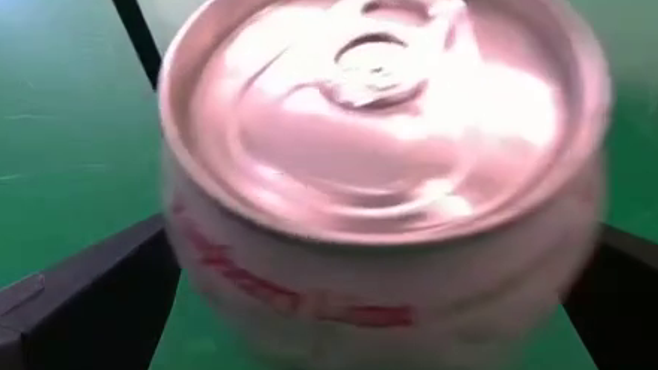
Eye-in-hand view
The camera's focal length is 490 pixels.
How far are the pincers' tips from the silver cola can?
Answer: Estimated at 4.6 cm.
